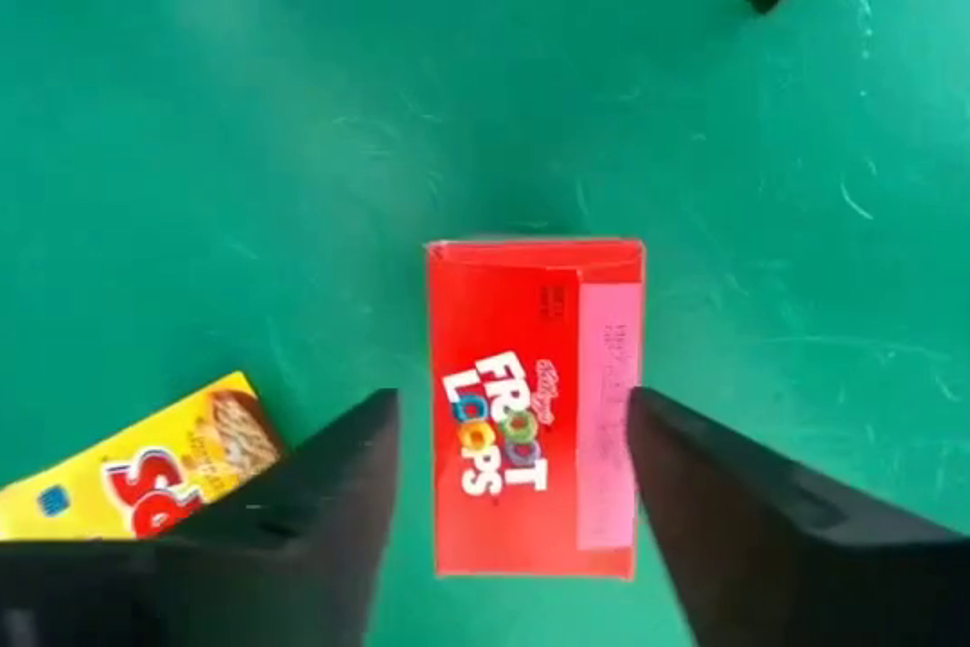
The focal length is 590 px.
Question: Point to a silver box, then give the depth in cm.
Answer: not in the image

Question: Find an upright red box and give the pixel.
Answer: (534, 405)

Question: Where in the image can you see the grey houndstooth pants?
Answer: no grey houndstooth pants in view

